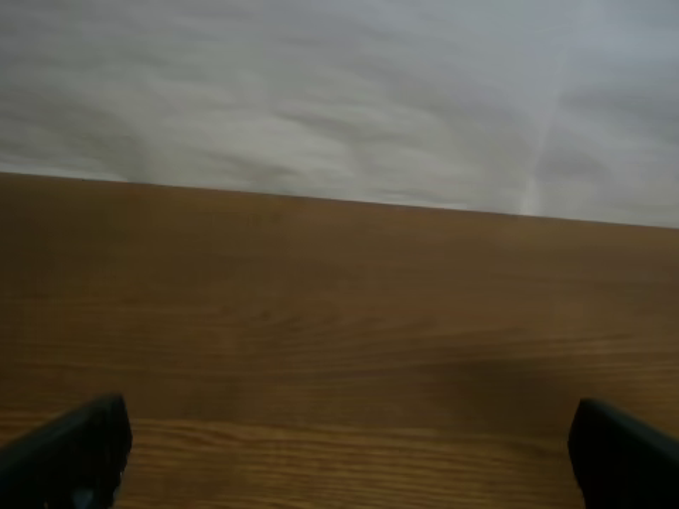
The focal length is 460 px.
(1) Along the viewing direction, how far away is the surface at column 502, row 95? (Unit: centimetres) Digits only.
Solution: 58.0
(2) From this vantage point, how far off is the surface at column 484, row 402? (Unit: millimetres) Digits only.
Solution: 337
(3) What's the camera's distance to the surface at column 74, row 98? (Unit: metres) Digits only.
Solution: 0.592
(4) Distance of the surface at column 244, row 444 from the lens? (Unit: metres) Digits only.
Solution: 0.290
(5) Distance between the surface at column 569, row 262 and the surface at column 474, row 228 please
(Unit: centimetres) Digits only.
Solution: 12.3
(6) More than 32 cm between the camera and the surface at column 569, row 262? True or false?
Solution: True.
